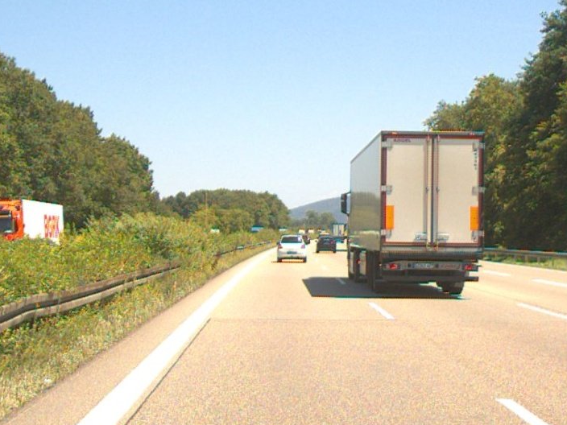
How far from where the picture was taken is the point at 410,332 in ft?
67.4

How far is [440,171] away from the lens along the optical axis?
31.4 meters

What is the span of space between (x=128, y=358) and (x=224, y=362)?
4.04ft

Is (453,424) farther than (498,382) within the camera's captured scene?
No

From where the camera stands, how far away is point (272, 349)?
17370mm

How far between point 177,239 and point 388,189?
7.47 metres

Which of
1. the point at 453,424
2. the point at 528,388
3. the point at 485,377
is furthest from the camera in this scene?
the point at 485,377

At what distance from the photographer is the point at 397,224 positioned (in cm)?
3142

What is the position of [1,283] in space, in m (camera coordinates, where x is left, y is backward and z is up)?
(2.93, -13.54, -0.71)

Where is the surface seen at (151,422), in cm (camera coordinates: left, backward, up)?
(107, -1052, -162)

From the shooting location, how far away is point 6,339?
14.2 m

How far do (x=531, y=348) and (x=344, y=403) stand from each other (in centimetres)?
676

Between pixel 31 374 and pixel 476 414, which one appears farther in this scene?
pixel 31 374

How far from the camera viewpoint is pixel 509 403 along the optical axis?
11.9 m

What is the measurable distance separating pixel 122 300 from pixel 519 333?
7.13 m

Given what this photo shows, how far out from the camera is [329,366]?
49.5ft

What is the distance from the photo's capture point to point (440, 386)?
13.1 metres

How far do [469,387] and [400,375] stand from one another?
124 cm

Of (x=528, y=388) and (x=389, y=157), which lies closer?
(x=528, y=388)

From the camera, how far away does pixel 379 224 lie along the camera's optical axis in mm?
31294

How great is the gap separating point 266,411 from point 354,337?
8.08 metres

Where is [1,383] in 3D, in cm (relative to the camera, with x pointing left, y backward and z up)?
(264, -1221, -153)

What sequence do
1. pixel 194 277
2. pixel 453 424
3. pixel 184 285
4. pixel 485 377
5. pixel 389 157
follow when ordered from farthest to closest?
pixel 194 277 > pixel 184 285 > pixel 389 157 > pixel 485 377 > pixel 453 424
